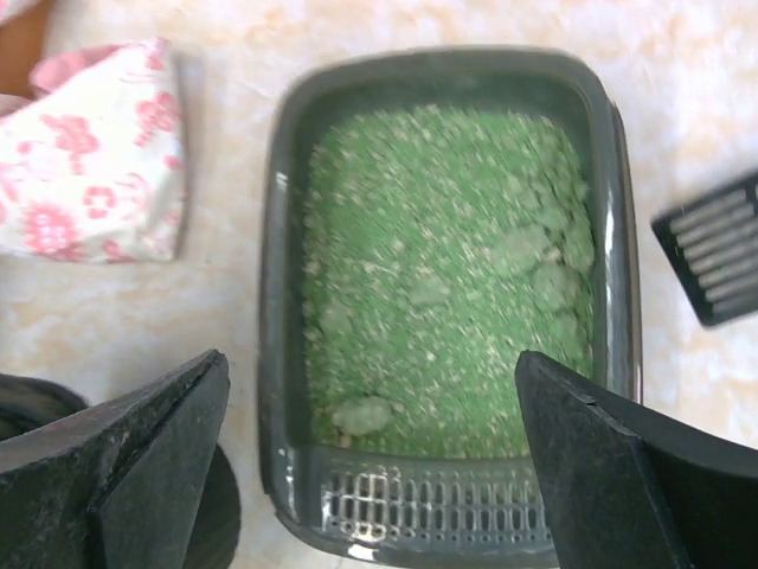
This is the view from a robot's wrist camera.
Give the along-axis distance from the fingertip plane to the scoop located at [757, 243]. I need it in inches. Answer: Around 6.9 in to go.
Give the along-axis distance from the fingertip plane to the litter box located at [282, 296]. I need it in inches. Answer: Around 5.6 in to go.
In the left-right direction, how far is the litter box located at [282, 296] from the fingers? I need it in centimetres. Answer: 6.8 cm left or so.
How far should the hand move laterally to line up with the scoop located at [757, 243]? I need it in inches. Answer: My estimate is 10.6 in right.
